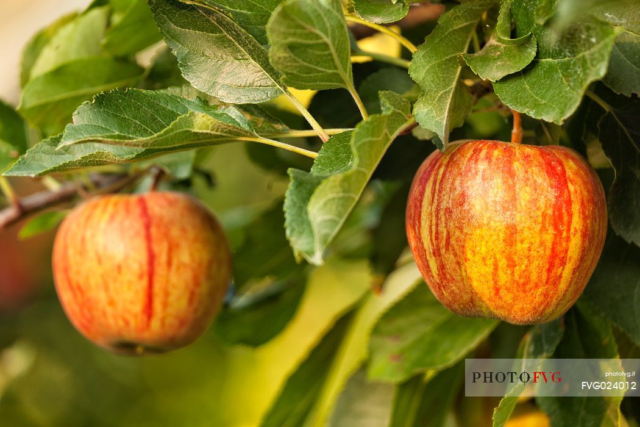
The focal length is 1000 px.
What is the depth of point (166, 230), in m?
0.500
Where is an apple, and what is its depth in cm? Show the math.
Pixel: (506, 229)
Opposite edges: (406, 214), (602, 243)
Size in pixels = √((602 − 406)² + (243 − 214)²) = 198 px
Real size ≈ 7.0 cm
Distance from the camera = focal length × real size / size in pixels = 1000 × 7.0 / 198 = 35.4 cm
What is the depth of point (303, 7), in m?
0.320
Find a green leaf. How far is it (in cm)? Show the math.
Pixel: (138, 130)
Opposite edges: (8, 171), (277, 123)
Size in pixels = √((277 − 8)² + (171 − 123)²) = 273 px
Real size ≈ 9.8 cm
Distance from the camera = focal length × real size / size in pixels = 1000 × 9.8 / 273 = 35.9 cm
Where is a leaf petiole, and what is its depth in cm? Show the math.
Pixel: (308, 133)
Opposite edges: (264, 135), (353, 129)
Size in pixels = √((353 − 264)² + (135 − 129)²) = 89 px
Real size ≈ 3.4 cm
Distance from the camera = focal length × real size / size in pixels = 1000 × 3.4 / 89 = 38.2 cm
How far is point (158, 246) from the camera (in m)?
0.495
